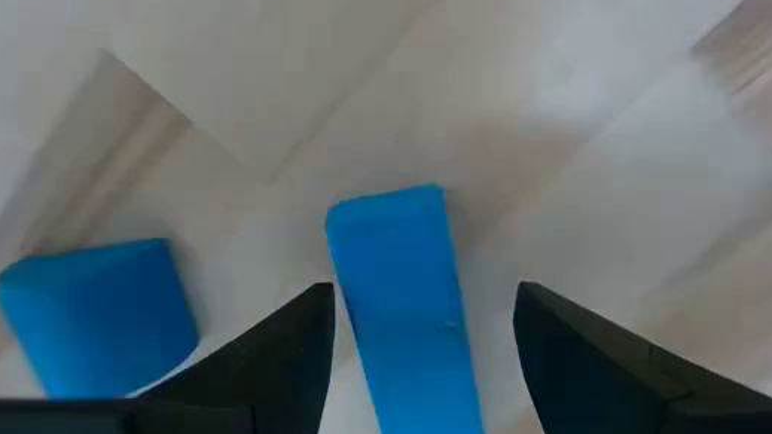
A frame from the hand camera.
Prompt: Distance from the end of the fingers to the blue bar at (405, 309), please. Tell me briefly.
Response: The blue bar at (405, 309) lies roughly 1 cm from the fingertips.

